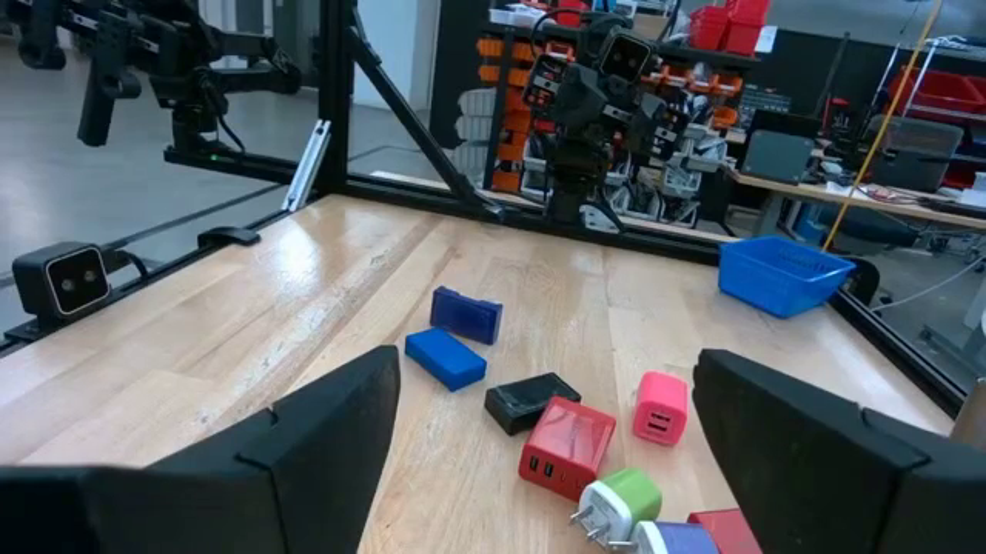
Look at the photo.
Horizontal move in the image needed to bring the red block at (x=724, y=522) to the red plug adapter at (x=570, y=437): left.
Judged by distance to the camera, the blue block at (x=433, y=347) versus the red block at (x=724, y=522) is farther.
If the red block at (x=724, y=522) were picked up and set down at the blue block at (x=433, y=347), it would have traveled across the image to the left.
